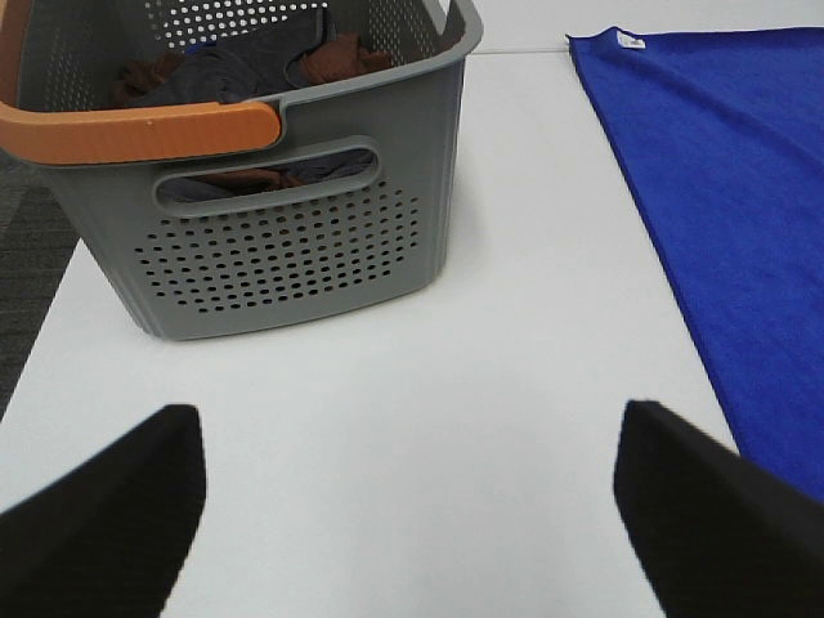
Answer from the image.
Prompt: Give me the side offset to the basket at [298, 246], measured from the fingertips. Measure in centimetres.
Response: left 6.5 centimetres

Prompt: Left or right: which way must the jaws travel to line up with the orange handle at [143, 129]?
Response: left

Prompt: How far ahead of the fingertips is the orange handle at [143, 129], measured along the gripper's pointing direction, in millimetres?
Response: 206 millimetres

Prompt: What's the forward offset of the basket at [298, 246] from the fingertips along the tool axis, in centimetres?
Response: 27.4 centimetres

